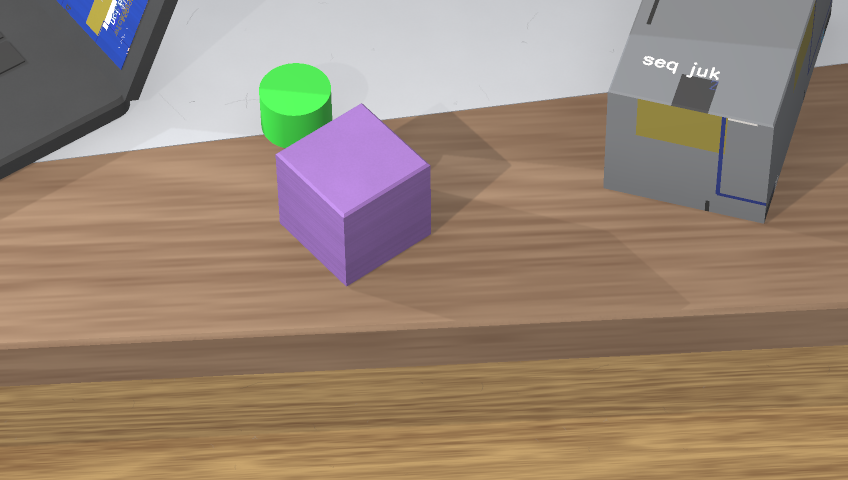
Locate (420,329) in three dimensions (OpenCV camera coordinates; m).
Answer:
(-0.002, 0.039, 1.463)

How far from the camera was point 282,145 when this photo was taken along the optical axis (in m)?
1.527

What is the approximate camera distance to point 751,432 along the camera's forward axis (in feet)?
7.458

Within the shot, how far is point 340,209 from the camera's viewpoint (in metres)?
1.442

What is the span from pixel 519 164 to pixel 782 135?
120 millimetres

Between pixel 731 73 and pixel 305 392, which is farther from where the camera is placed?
pixel 305 392

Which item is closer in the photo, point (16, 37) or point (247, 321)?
point (247, 321)

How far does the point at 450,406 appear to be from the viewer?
7.513 ft

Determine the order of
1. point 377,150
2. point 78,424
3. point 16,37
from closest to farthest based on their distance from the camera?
1. point 377,150
2. point 16,37
3. point 78,424

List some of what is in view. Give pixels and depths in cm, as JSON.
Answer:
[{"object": "cap", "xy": [294, 103], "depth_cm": 151.5}]

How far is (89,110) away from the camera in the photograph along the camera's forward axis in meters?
1.528

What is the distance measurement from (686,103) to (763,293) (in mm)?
90

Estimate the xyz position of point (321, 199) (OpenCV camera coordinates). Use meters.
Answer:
(-0.044, -0.017, 1.448)

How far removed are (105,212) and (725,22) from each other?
0.938ft

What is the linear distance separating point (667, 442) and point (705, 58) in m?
0.824

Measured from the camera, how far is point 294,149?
146.4 centimetres

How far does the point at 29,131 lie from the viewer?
152.0 centimetres

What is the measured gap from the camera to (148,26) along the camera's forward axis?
4.972 feet
